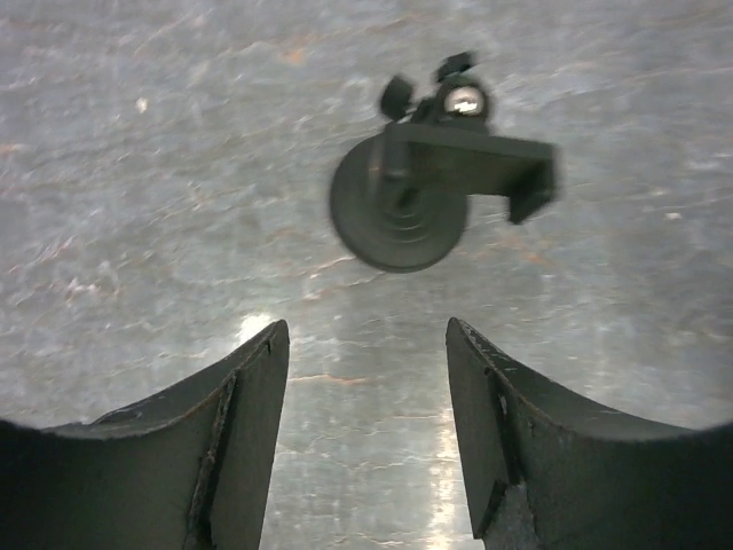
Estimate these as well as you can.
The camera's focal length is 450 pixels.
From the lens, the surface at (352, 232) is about 34.4 cm away.
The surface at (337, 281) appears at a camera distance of 35.3 cm.
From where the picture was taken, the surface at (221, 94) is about 36.0 cm away.
